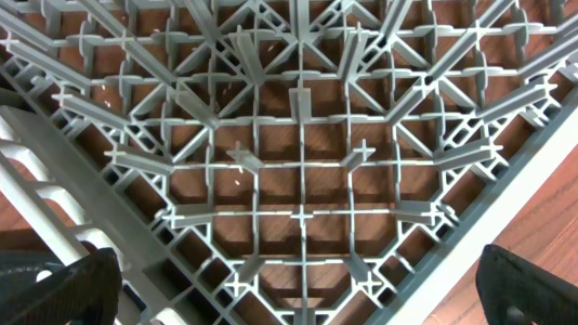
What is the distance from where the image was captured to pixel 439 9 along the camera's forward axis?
0.303 metres

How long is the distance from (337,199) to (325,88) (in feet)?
0.315

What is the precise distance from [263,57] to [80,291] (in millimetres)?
255

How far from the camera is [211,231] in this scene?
0.931ft

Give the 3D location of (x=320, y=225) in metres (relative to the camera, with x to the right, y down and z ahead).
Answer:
(0.027, 0.052, 0.293)

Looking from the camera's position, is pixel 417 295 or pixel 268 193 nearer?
pixel 417 295

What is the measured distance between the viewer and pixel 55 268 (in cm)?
28.7

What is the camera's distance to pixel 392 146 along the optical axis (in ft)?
0.935

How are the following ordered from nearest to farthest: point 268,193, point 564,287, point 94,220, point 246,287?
point 564,287
point 94,220
point 246,287
point 268,193

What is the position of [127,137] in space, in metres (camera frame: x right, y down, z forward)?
(-0.136, -0.022, 0.299)

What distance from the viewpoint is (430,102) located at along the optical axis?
0.288 m

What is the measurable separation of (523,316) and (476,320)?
23.9cm

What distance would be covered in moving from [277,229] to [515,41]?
258 millimetres

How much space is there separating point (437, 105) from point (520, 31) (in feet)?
0.320

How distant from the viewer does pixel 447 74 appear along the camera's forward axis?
28.5 cm

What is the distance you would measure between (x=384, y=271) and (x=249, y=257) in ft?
0.362

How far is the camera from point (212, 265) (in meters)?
0.288

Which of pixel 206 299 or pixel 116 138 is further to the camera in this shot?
pixel 116 138

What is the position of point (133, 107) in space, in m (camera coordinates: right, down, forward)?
(-0.134, -0.047, 0.305)

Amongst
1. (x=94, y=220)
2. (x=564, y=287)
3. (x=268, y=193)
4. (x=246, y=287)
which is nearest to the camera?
(x=564, y=287)

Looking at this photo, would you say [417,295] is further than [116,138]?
No

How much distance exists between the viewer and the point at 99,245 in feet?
0.755

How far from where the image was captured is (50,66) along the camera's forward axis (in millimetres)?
262
